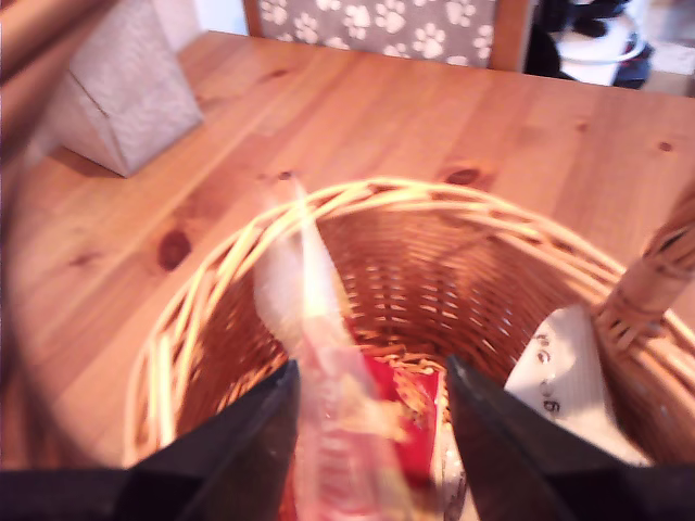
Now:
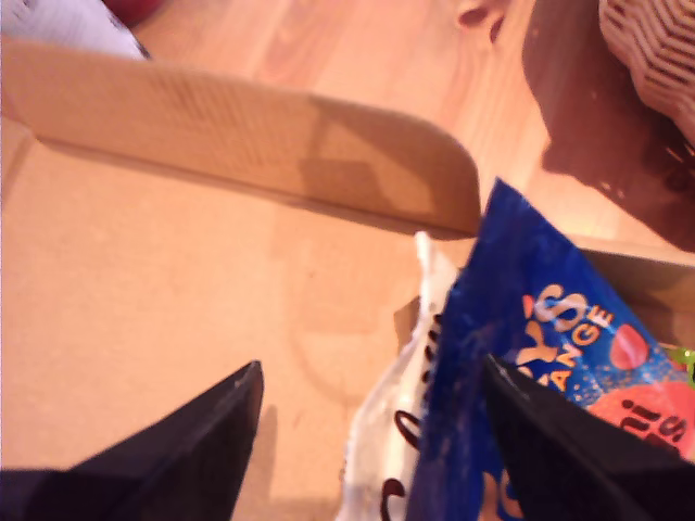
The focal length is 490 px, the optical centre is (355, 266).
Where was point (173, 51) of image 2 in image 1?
out of view
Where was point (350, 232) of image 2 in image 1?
out of view
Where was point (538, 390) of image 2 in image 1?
on the gripper
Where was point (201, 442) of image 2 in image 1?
on the gripper
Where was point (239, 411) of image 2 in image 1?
on the gripper
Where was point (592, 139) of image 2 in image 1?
out of view
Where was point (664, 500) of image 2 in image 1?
on the gripper
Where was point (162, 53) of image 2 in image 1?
out of view
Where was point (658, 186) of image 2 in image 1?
out of view
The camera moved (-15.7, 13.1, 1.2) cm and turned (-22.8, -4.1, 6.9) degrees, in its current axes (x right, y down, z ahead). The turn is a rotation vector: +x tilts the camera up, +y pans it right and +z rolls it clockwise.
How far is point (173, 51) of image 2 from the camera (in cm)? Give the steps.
Same point in image 1: out of view, so can't triangulate
Depth by eye ≈ 35.5 cm
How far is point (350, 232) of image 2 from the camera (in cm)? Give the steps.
Same point in image 1: out of view, so can't triangulate
Depth by eye ≈ 26.8 cm
